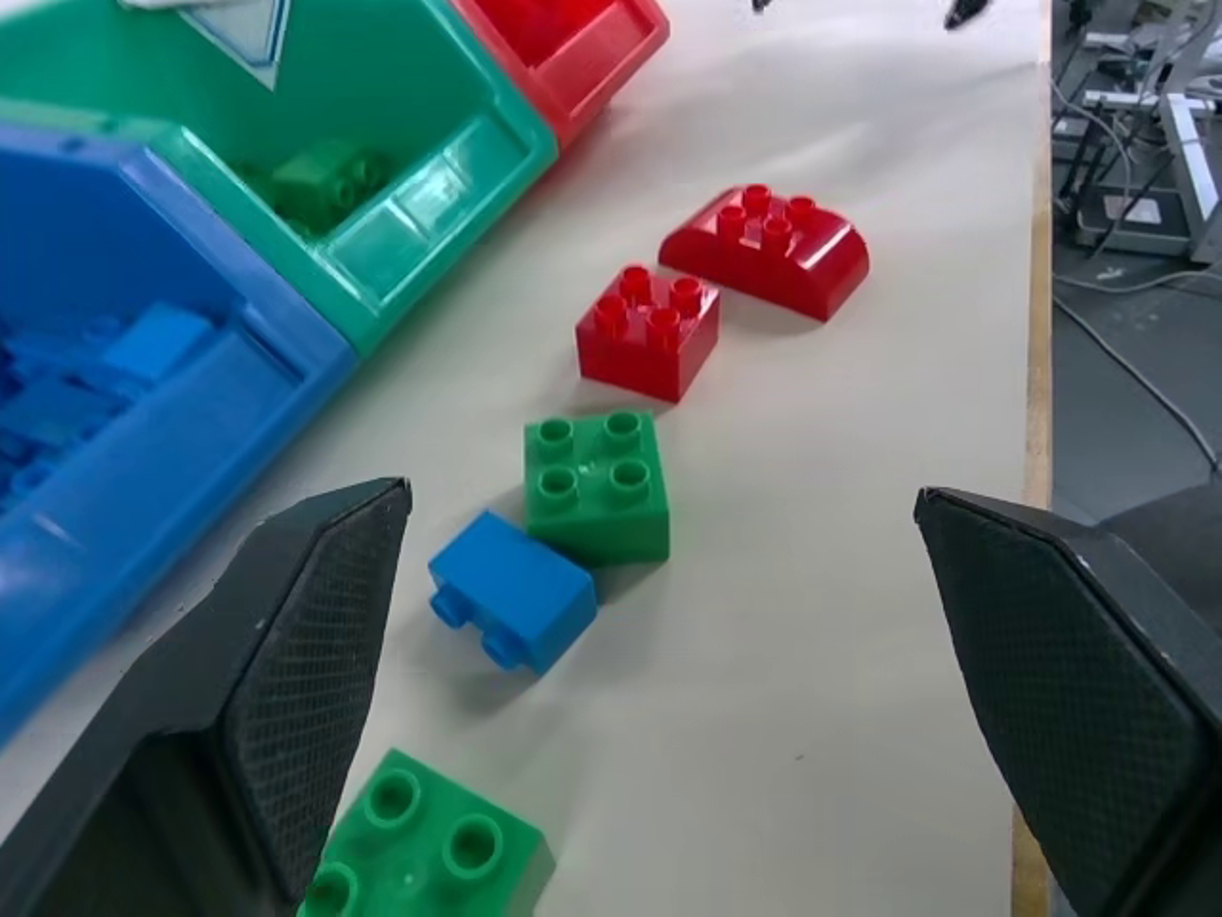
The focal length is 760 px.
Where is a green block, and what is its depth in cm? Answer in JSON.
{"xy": [596, 486], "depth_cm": 17.2}
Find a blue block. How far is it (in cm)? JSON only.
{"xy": [503, 581], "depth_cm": 16.0}
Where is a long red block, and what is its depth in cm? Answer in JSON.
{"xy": [791, 253], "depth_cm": 22.9}
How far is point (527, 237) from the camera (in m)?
0.28
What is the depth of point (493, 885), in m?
0.12
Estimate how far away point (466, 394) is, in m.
0.22
